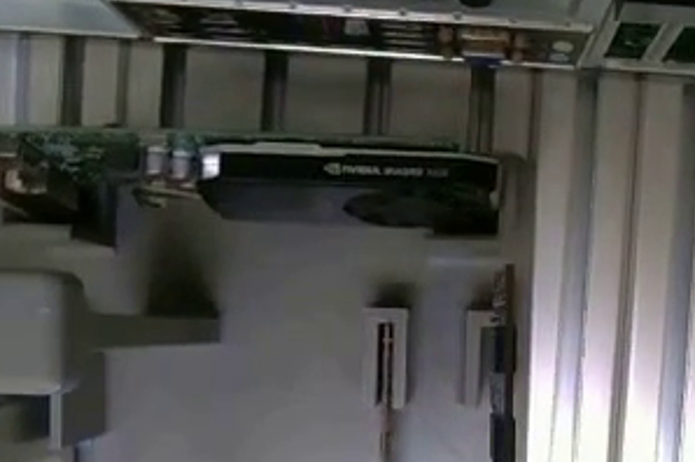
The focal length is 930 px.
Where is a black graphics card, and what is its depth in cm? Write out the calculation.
Pixel: (437, 192)
Edge pixels: (202, 174), (497, 195)
Span in pixels = sqrt((497 - 202)^2 + (195 - 174)^2) = 296 px
Actual span ≈ 8.9 cm
Depth = focal length * actual span / span in pixels = 930 * 8.9 / 296 = 28.0 cm
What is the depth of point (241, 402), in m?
0.348
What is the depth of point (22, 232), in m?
0.312
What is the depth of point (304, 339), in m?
0.346
